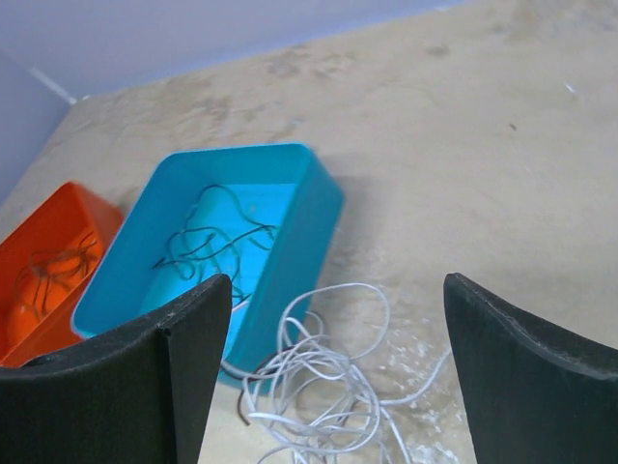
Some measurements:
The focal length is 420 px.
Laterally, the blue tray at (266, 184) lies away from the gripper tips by 7 cm to the left.
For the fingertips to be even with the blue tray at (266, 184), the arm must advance 21 cm.
